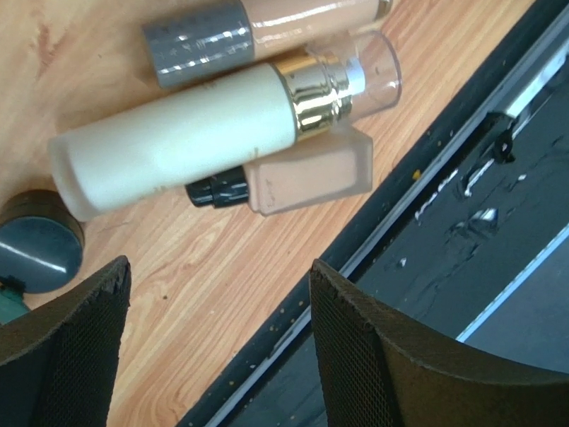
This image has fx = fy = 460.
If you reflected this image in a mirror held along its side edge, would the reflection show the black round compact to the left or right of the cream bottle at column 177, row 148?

right

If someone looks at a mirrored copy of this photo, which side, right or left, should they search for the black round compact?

right

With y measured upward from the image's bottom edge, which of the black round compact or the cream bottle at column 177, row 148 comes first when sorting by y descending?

the cream bottle

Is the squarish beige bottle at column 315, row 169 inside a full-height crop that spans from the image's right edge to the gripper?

yes

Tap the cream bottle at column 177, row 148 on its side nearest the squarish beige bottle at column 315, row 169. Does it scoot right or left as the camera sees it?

left

